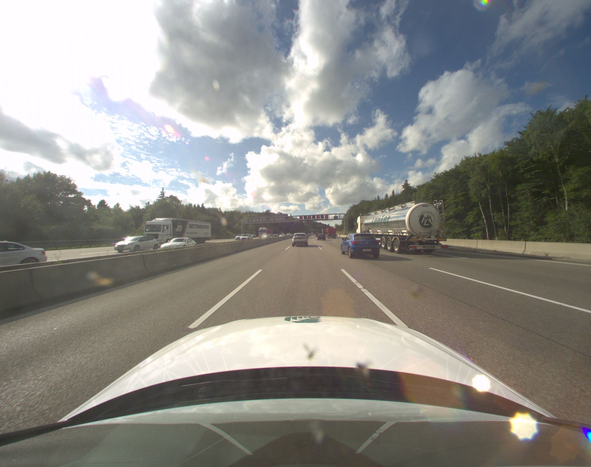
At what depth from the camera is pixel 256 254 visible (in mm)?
16813

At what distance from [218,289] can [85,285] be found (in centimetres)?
375

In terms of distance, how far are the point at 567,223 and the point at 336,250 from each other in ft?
93.8

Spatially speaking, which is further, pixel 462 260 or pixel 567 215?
pixel 567 215

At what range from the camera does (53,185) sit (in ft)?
133

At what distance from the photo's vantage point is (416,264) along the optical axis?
10.5 metres

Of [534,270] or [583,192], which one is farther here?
[583,192]

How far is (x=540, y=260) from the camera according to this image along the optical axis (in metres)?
11.1

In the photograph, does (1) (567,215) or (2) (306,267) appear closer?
(2) (306,267)

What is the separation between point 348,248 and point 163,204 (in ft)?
190

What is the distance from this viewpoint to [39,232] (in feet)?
93.2

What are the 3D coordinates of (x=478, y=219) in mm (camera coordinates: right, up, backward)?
(37025, 2690, -45780)

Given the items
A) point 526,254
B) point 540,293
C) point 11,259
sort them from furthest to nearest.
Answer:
point 526,254 > point 11,259 > point 540,293

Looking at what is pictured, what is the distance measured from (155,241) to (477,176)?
49.0 metres

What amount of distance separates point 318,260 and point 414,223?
6.53 metres

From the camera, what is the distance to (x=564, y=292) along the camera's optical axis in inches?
212

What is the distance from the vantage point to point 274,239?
4440 centimetres

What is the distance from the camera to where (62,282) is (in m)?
5.74

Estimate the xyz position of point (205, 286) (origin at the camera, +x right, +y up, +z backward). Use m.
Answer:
(-2.85, -1.60, -6.67)

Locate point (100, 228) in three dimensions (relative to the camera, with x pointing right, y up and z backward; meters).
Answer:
(-33.79, 0.59, -37.51)

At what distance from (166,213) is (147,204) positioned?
20.4 metres

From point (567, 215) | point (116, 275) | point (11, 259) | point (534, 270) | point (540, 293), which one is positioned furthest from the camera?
point (567, 215)

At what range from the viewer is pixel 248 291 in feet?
19.4
